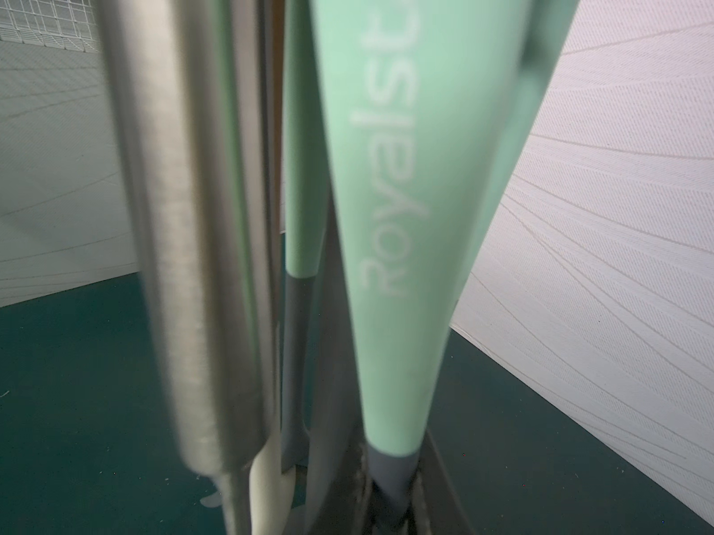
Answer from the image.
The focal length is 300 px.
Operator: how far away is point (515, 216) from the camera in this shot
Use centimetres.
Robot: 42.2 cm.
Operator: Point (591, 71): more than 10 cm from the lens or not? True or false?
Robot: True.
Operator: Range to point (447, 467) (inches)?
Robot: 14.1 in.
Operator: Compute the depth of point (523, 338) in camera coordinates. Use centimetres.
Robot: 46.4 cm.
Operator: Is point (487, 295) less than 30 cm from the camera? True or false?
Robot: False.
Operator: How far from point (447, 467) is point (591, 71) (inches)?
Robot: 18.3 in.
